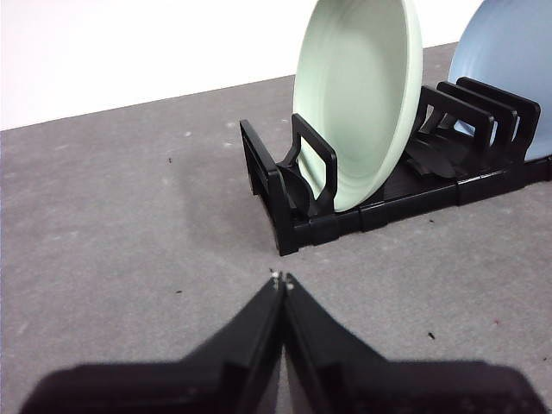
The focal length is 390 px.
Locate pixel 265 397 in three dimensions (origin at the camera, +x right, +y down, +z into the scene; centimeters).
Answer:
(-0.4, 4.5, 9.3)

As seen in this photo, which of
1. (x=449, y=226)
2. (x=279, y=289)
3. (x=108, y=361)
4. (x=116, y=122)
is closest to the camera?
(x=279, y=289)

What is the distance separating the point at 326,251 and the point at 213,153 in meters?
0.250

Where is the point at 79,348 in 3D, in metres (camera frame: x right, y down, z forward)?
(-0.139, 0.097, 0.271)

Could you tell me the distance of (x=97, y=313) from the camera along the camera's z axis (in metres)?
0.295

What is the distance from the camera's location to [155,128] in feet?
2.001

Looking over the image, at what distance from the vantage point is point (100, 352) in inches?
10.47

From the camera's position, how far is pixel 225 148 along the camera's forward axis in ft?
1.700

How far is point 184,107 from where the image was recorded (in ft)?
2.216

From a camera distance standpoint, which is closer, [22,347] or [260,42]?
[22,347]

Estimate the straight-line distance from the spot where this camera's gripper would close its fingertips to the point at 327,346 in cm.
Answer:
5.0

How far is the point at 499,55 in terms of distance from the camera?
40.7cm

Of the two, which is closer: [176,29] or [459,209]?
[459,209]

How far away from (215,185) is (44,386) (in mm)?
390

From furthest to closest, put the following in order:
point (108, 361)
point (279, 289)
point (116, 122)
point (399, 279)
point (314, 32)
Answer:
point (116, 122) > point (314, 32) > point (399, 279) > point (108, 361) > point (279, 289)

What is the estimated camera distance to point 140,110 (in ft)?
2.264

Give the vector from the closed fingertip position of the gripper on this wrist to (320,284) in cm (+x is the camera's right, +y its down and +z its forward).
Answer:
(2.9, 3.1, 16.3)

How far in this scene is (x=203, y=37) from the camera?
70.0 centimetres

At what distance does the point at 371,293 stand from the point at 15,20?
26.96 inches

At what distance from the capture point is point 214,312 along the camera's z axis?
0.284m

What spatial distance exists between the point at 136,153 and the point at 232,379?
0.525m

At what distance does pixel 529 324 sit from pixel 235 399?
0.246 metres

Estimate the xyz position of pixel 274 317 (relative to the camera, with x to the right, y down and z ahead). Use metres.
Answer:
(-0.002, 0.029, 0.103)

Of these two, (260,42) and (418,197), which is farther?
(260,42)

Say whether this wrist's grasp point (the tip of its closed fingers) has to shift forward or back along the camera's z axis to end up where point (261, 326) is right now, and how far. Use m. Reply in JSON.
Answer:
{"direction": "back", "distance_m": 0.040}

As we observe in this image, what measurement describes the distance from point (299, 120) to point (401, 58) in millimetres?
123

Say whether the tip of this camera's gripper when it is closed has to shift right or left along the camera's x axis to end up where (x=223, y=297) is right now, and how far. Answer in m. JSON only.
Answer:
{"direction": "left", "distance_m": 0.044}
